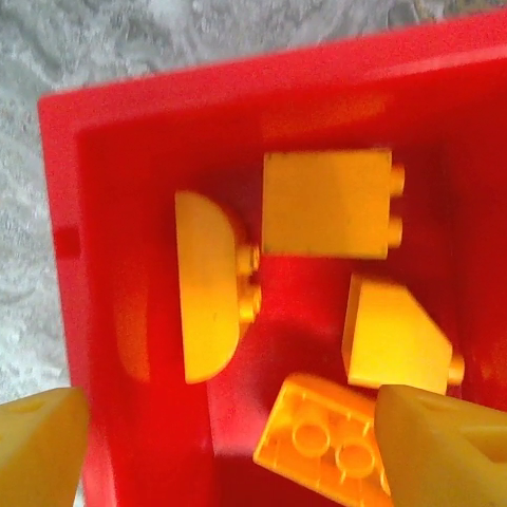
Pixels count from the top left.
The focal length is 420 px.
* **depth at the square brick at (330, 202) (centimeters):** 13
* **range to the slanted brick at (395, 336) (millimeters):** 126
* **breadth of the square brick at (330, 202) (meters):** 0.04
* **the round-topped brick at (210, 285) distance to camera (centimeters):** 14
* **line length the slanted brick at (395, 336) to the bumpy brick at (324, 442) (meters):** 0.05
